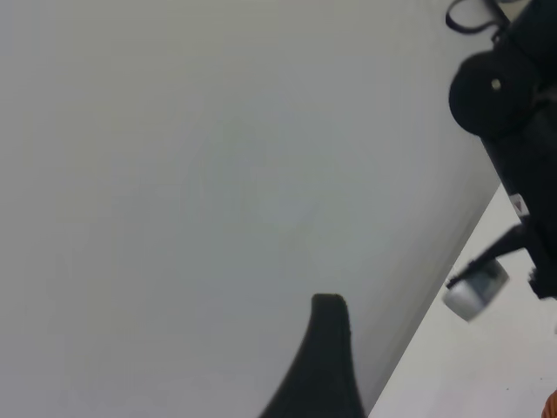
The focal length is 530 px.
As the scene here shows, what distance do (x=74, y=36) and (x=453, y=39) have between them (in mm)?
596

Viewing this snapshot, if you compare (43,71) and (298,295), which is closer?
(43,71)

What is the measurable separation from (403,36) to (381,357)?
47.8 cm

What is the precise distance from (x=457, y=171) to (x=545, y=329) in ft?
0.990

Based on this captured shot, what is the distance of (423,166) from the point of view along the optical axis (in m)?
0.832

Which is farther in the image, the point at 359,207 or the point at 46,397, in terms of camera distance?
the point at 359,207

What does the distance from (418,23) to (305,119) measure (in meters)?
0.269

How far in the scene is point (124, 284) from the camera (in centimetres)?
55.9

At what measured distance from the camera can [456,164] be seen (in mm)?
881

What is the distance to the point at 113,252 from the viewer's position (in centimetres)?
55.1

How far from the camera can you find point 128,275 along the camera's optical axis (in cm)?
56.1

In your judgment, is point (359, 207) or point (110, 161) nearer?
point (110, 161)

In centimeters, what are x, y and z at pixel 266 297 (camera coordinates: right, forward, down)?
(-2.2, 66.5, 10.2)

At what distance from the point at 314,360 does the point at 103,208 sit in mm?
488

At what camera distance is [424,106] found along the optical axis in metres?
0.828

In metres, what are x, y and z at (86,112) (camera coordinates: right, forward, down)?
(-0.195, 0.531, -0.102)

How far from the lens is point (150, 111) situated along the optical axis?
56.8cm

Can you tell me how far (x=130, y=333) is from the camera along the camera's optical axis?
565 mm

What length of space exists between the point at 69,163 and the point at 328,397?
19.56 inches

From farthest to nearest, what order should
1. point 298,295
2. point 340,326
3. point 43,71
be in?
point 298,295
point 43,71
point 340,326

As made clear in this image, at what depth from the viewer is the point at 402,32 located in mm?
792

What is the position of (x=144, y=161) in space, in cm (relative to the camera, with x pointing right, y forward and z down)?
(-14.8, 56.6, -5.7)

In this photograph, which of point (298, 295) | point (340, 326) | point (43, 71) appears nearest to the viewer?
point (340, 326)
